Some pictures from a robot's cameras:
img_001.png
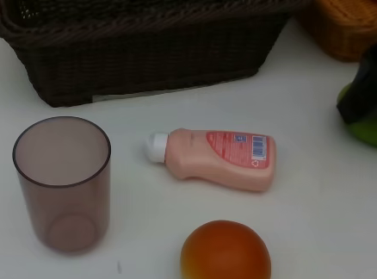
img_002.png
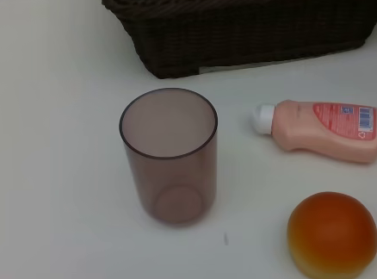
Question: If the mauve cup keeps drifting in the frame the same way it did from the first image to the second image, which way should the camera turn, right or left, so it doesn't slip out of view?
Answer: right

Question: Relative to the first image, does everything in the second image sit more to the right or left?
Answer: right

